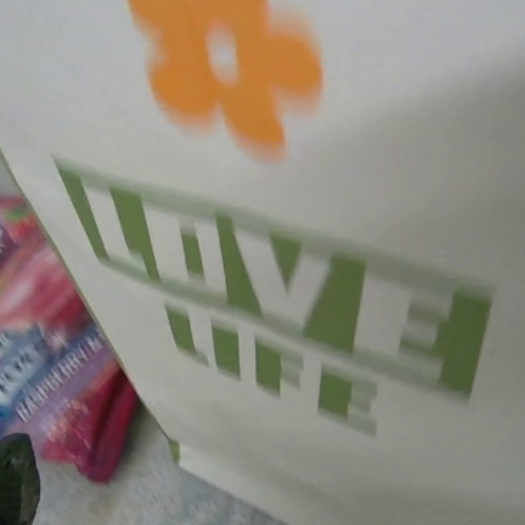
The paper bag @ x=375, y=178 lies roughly 54 mm from the fingertips.
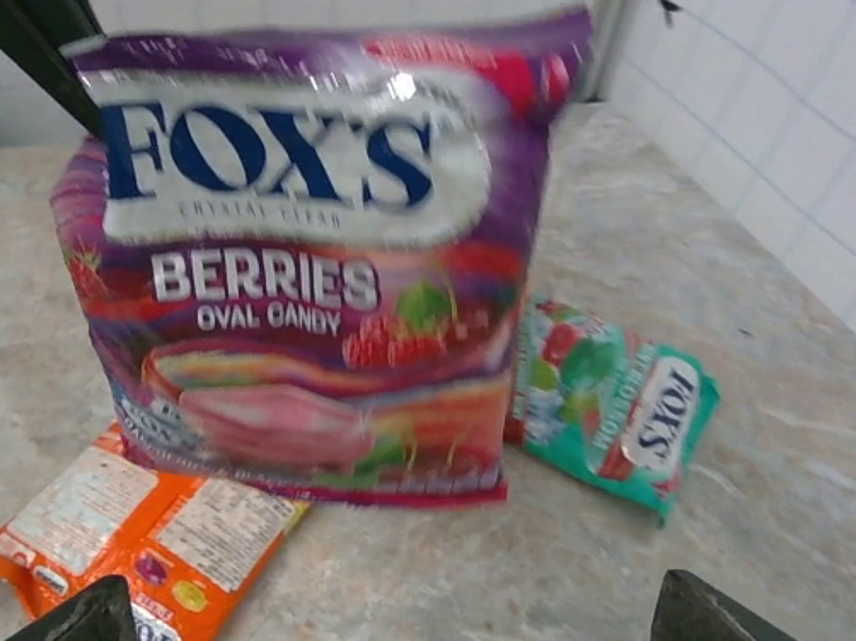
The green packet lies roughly 358 mm from the fingertips.
